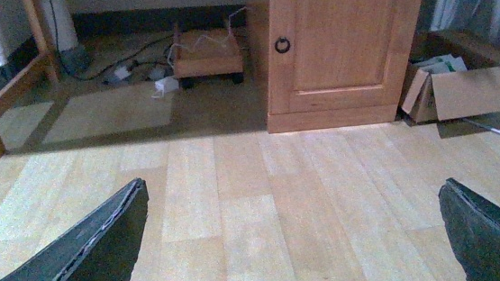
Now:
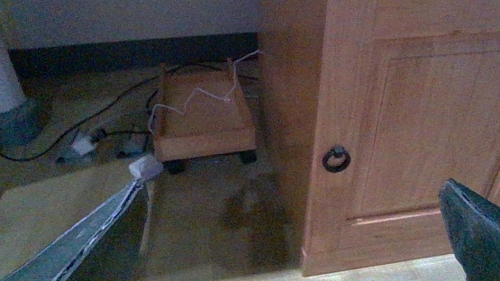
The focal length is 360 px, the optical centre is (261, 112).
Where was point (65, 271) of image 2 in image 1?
on the gripper
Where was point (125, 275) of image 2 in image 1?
on the gripper
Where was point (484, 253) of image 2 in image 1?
on the gripper
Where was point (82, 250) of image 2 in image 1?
on the gripper
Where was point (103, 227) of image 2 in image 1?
on the gripper
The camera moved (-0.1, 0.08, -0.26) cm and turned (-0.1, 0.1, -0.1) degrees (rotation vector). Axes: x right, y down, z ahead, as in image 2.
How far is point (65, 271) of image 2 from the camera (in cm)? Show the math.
In image 1: it moves with the camera, so can't triangulate
Depth by eye ≈ 6.6 cm
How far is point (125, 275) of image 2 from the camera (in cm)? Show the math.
In image 1: it moves with the camera, so can't triangulate
Depth by eye ≈ 8.8 cm
